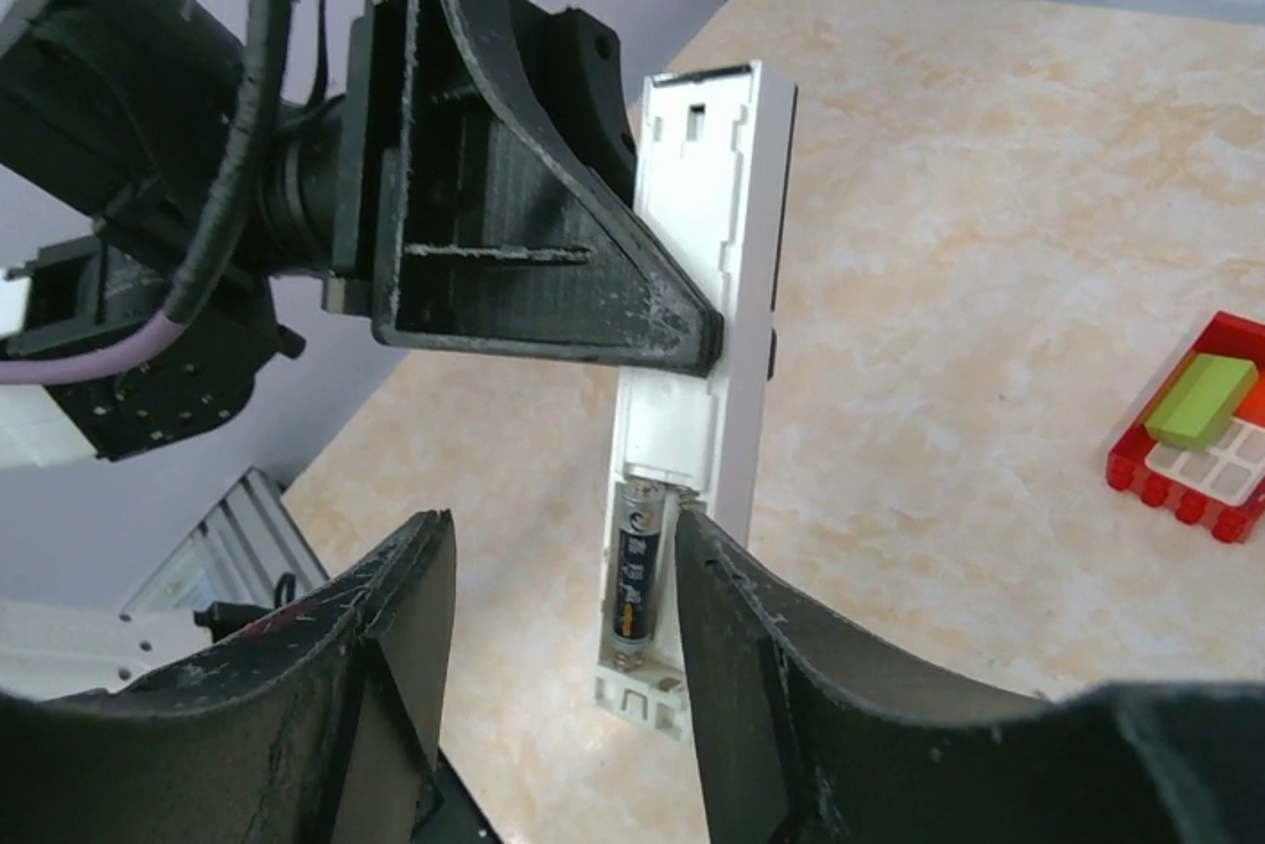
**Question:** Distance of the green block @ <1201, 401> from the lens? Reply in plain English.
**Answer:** I'd say 38.4 cm.

